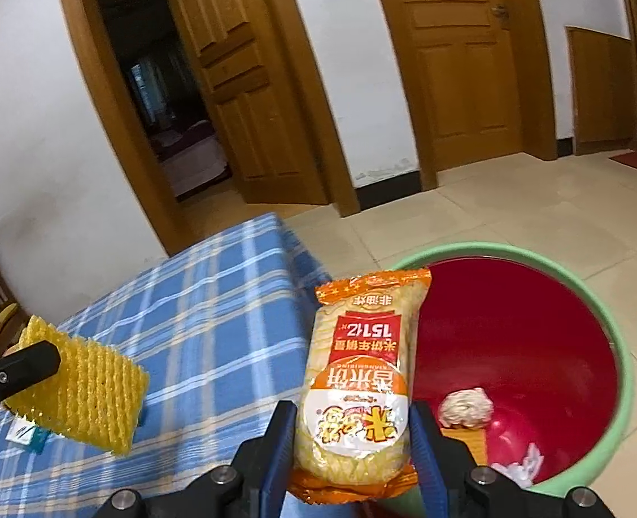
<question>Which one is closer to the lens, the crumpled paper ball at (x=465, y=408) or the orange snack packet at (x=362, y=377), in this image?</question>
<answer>The orange snack packet, I think.</answer>
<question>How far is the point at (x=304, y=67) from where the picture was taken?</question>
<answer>Close to 1.370 m.</answer>
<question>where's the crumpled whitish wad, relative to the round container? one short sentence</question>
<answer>It's inside the round container, near the bottom.</answer>
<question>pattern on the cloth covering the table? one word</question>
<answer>plaid</answer>
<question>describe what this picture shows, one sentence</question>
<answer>A gripper holds a packaged snack by a green-rimmed red bin with some trash in it, next to a table with a blue cloth, in a tiled room with brown doors.</answer>
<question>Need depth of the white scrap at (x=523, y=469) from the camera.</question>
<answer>Estimated at 0.289 m.</answer>
